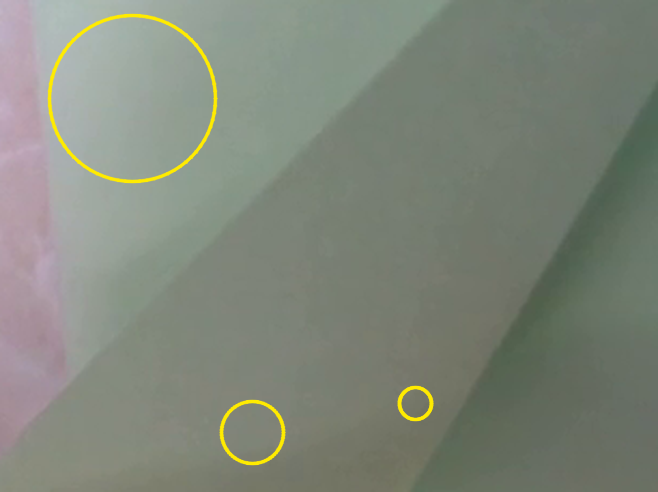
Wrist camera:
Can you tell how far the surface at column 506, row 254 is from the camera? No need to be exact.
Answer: 0.07m
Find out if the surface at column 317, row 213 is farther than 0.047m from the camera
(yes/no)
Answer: Yes
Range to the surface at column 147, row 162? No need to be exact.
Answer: 0.10m
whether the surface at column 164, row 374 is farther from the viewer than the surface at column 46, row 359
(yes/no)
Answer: No
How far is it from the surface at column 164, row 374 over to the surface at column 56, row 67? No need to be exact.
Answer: 0.04m
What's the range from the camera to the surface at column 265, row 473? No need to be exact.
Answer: 0.09m
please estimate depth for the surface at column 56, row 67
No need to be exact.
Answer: 0.10m
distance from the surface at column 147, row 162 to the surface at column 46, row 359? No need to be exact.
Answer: 0.04m
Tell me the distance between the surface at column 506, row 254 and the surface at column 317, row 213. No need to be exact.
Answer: 0.02m
